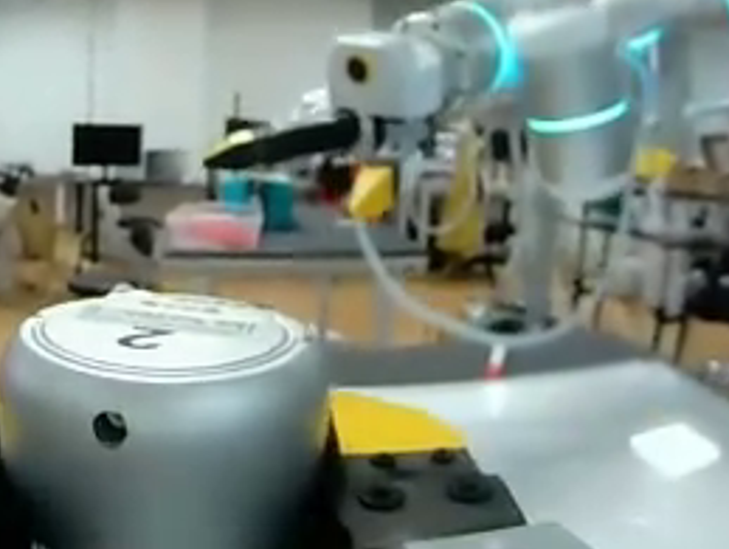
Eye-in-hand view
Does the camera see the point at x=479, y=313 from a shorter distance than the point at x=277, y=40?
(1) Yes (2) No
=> (1)
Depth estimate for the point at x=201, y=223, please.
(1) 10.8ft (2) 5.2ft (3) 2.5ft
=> (2)
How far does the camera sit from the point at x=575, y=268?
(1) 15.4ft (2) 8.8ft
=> (2)
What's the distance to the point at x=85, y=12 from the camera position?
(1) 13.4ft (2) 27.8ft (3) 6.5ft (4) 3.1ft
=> (1)
